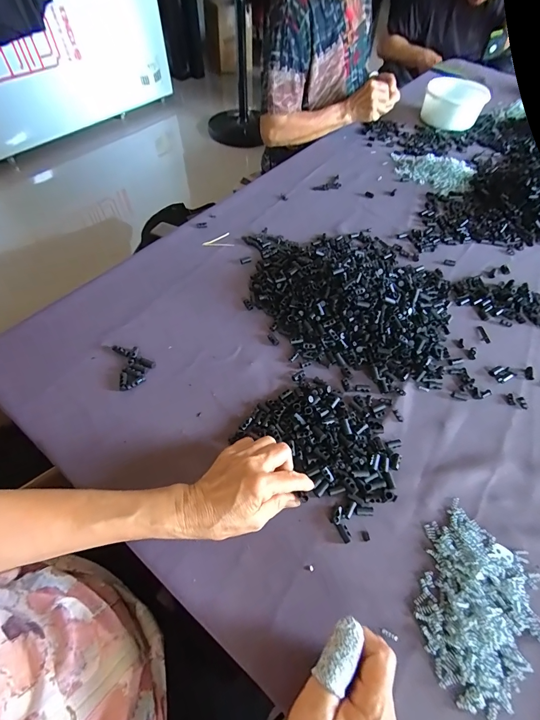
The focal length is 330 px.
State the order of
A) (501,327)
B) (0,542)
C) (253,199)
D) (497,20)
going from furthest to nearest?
(497,20) > (253,199) > (501,327) > (0,542)

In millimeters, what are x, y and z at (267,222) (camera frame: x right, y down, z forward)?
(-6, -276, 671)

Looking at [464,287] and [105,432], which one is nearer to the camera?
[105,432]

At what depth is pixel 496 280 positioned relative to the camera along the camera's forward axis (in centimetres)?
58.1

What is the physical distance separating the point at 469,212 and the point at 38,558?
2.887 feet

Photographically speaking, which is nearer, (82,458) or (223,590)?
(223,590)

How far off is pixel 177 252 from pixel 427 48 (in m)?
1.862

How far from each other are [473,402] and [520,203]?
514mm

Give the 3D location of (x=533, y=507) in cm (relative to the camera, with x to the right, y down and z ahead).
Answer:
(29.1, 16.2, 36.9)

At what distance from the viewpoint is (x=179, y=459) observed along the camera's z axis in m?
0.385

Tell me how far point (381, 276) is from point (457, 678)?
455 millimetres

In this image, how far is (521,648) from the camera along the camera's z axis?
11.77 inches

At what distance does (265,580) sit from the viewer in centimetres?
31.9

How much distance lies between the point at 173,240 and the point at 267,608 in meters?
0.588

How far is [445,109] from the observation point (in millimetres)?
927

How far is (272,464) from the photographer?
33.5 centimetres

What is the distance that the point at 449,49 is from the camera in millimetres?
1628

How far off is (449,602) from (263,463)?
0.698 ft

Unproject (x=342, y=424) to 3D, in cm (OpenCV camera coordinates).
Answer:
(8.6, 7.6, 39.6)

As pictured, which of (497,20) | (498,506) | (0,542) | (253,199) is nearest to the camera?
(0,542)

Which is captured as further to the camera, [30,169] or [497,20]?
[30,169]

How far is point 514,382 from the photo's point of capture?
18.22 inches

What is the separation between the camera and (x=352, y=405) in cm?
42.7
